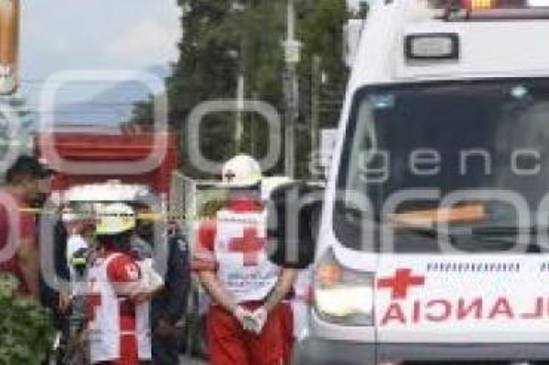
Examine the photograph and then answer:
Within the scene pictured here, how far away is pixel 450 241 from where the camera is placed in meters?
11.2

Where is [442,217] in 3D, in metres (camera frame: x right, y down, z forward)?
(0.75, 0.16, 11.30)

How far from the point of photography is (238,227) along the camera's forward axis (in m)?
16.2

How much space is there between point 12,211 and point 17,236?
19 centimetres

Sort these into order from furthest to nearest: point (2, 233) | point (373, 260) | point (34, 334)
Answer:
1. point (2, 233)
2. point (34, 334)
3. point (373, 260)

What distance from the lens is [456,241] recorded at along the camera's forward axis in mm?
11209

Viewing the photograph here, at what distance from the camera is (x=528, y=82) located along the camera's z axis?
459 inches

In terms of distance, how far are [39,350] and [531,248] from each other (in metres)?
4.02

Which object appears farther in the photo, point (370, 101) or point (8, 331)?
point (8, 331)

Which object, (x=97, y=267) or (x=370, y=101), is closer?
(x=370, y=101)

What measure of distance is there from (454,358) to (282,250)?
4.55 feet

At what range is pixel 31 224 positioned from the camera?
18291mm

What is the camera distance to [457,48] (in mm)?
11691

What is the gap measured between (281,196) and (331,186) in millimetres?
320

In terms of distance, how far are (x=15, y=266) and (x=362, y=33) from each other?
5717mm

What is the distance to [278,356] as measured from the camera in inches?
626

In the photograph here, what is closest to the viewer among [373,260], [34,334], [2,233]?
[373,260]

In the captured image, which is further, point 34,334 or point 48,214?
point 48,214

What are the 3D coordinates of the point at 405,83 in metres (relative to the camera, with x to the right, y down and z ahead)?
(0.60, -0.45, 11.70)

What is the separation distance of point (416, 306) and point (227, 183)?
20.7ft

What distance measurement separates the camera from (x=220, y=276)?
1585cm

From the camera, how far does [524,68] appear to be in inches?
460

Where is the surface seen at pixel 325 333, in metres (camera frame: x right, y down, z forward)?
(0.22, 0.66, 11.08)
